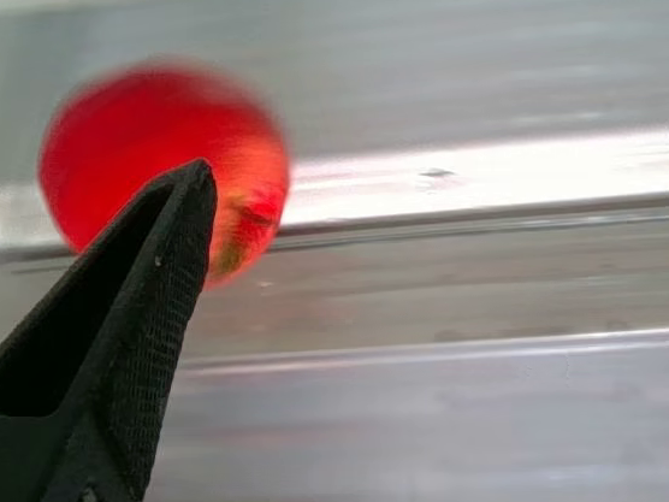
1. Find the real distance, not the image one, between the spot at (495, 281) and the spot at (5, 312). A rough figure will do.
The distance of the spot at (495, 281) from the spot at (5, 312) is about 215 millimetres.
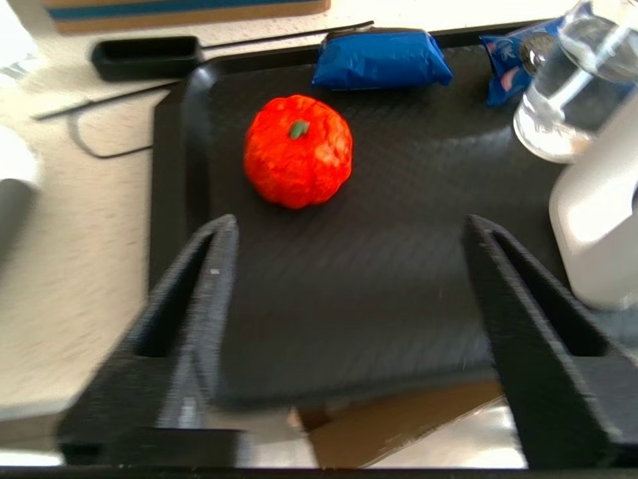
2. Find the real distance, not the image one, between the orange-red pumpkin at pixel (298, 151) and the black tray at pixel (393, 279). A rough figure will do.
The distance of the orange-red pumpkin at pixel (298, 151) from the black tray at pixel (393, 279) is about 110 millimetres.
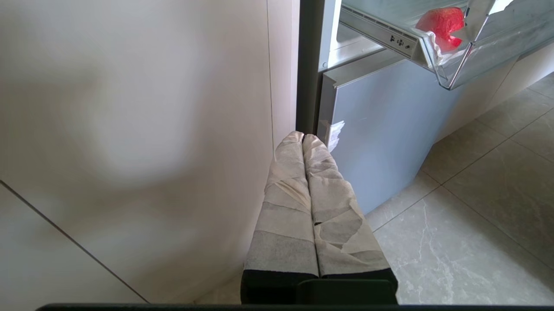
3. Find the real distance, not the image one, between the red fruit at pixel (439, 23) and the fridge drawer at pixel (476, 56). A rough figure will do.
The distance of the red fruit at pixel (439, 23) from the fridge drawer at pixel (476, 56) is about 81 millimetres.
